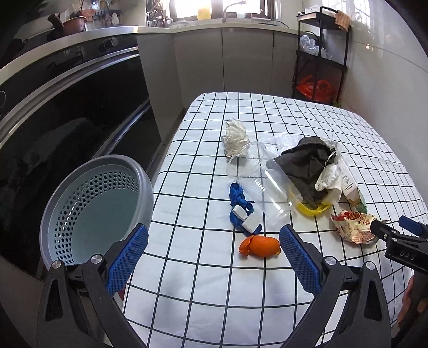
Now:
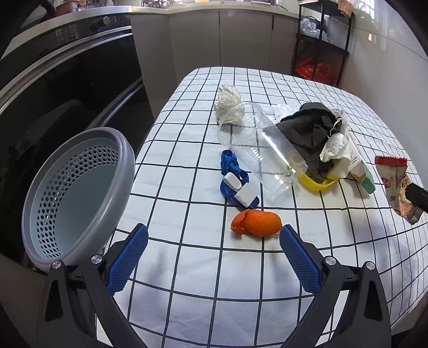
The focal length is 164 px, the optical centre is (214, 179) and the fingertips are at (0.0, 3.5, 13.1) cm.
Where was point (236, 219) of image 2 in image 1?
[243, 244]
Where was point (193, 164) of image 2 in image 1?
[206, 195]
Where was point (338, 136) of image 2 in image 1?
[332, 167]
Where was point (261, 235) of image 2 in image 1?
[263, 255]
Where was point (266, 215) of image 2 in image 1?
[267, 240]
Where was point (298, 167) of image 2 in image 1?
[296, 198]
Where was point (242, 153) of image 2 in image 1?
[247, 185]
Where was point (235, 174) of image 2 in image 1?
[242, 206]
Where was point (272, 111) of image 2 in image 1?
[274, 141]
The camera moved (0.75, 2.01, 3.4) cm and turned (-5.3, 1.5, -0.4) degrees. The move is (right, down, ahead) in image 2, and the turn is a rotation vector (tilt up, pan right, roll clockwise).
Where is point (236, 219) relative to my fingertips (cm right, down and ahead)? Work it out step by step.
Match in image 1: (243, 244)
Lens distortion: small
Corrected for the turn = (243, 244) rotated by (5.3, -1.5, 0.4) degrees = (237, 227)
Shift in y = 227 - 219 = 8 px, too small to triangulate
Depth ≈ 13.8 cm
Right of the camera = (x - centre x) * depth / focal length = (236 - 214) * 13.8 / 164 = 1.9 cm
Down from the camera = (y - centre y) * depth / focal length = (219 - 179) * 13.8 / 164 = 3.4 cm
Offset = (right, down, depth) - fingertips = (1.9, 3.4, 13.8) - (0.0, 3.5, 13.1) = (1.9, -0.1, 0.7) cm
Is that point where the fingertips would close? maybe
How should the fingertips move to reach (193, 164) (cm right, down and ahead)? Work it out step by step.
Match in image 1: (206, 195)
Lens distortion: small
Corrected for the turn = (206, 195) rotated by (5.3, -1.5, 0.4) degrees = (202, 180)
Shift in y = 180 - 164 = 16 px
Pixels from centre = 180 - 179 = 1 px
Depth = (focal length * move down - pixels from centre * move ahead) / shift = (164 * 2.01 - 1 * 3.4) / 16 = (329.64 - 3.4) / 16 = 326.24 / 16 = 20.4 cm
Right of the camera = (x - centre x) * depth / focal length = (193 - 214) * 20.4 / 164 = -2.6 cm
Down from the camera = (y - centre y) * depth / focal length = (164 - 179) * 20.4 / 164 = -1.9 cm
Offset = (right, down, depth) - fingertips = (-2.6, -1.9, 20.4) - (0.0, 3.5, 13.1) = (-2.6, -5.4, 7.3) cm
Is that point where the fingertips would close? no
